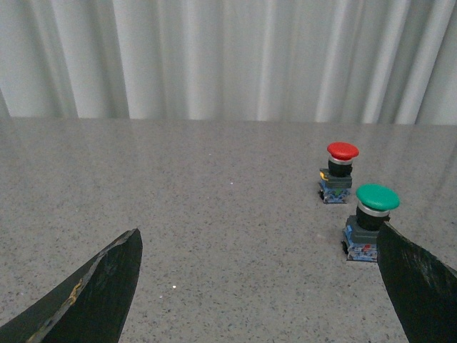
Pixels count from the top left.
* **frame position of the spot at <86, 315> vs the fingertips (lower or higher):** lower
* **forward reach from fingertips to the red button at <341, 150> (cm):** 24.5
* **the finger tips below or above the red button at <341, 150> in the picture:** below
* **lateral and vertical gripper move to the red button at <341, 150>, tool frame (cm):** right: 13.3, down: 8.0
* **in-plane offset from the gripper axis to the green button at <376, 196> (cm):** right: 12.9, down: 7.9
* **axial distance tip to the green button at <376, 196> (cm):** 14.0
